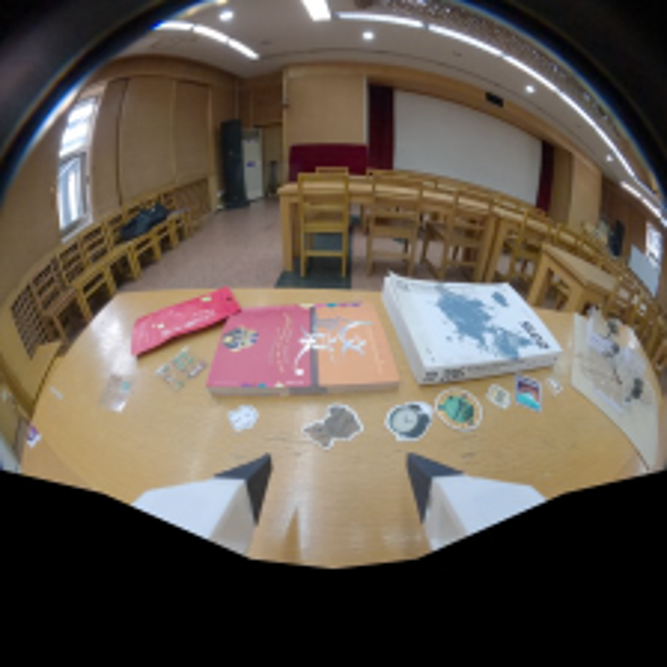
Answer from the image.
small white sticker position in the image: (242, 418)
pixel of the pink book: (266, 352)
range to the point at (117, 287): 2.15m
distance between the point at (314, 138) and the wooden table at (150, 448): 5.71m
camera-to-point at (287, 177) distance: 4.73m
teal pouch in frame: no
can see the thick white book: yes
